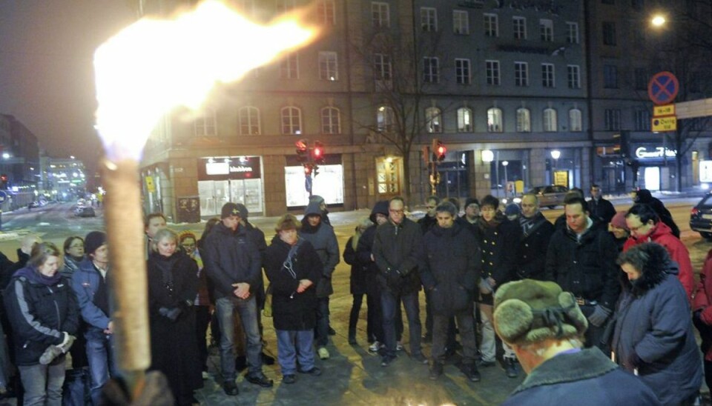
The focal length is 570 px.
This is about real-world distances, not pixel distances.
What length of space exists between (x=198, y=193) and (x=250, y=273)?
102 feet

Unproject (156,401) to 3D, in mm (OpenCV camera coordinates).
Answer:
(-474, 472, 1341)

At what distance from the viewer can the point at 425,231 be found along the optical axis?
8609mm

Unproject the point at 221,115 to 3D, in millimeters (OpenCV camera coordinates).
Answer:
(-8563, -5590, 36000)

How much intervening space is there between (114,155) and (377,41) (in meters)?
38.8

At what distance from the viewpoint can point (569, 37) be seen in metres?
46.2

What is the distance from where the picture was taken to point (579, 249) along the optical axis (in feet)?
18.8

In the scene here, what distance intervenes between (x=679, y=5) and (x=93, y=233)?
1958 inches

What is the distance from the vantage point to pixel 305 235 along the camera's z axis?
315 inches

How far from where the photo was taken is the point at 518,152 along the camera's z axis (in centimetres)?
4481

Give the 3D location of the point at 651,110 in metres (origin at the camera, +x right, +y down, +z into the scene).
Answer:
(25.13, -7.91, 48.12)

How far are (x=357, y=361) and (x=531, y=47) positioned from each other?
42022mm

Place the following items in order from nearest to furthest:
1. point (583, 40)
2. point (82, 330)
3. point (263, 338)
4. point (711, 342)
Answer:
point (711, 342)
point (82, 330)
point (263, 338)
point (583, 40)

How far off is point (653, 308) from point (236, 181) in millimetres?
34959

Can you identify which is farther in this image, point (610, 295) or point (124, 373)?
point (610, 295)

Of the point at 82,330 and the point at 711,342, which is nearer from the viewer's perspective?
the point at 711,342

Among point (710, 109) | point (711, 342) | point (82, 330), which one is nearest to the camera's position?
point (711, 342)

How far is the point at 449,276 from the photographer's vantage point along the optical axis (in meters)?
6.69

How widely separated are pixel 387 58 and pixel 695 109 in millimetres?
28879

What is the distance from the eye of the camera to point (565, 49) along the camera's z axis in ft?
150

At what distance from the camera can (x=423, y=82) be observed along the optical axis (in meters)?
39.9

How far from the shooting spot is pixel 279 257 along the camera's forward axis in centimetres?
690

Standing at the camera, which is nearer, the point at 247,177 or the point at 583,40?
the point at 247,177
